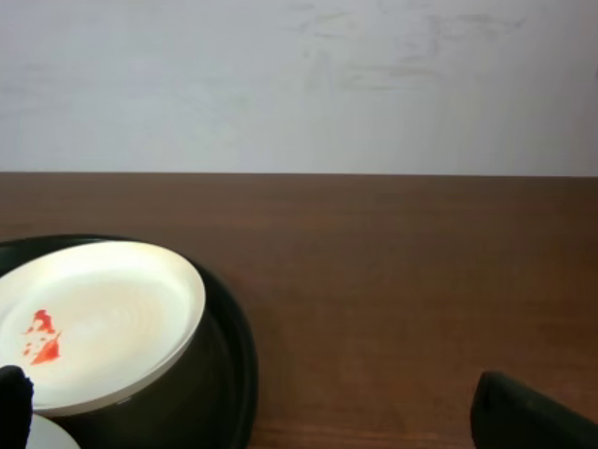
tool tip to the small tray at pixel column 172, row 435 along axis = 12.8 centimetres
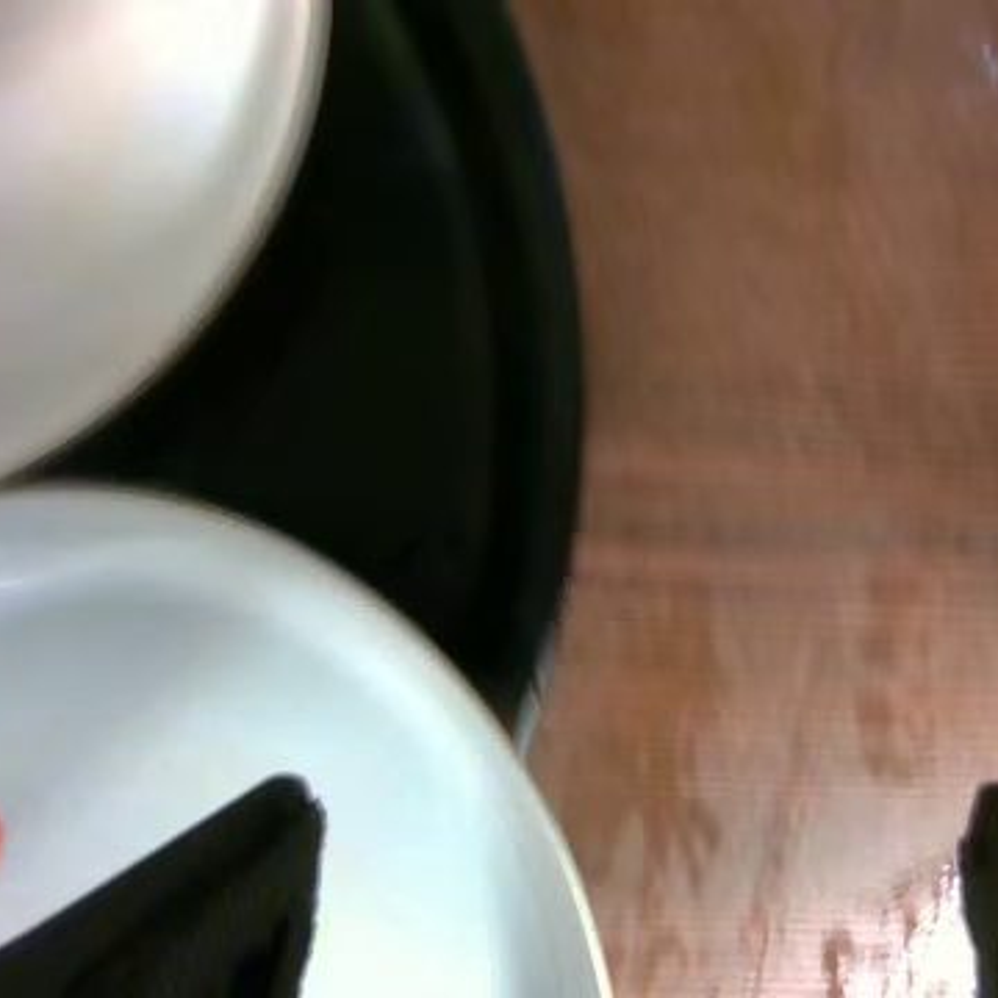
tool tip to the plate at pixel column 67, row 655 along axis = 4.5 centimetres
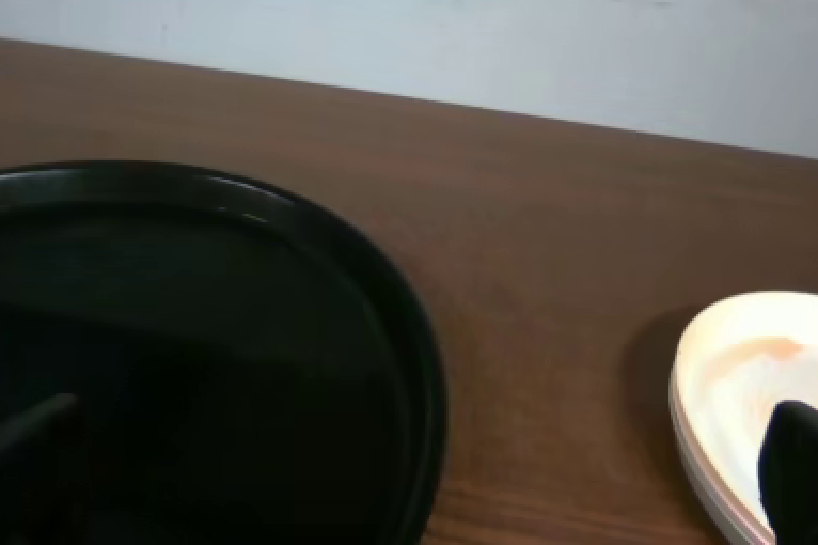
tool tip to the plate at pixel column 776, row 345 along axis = 21.4 centimetres
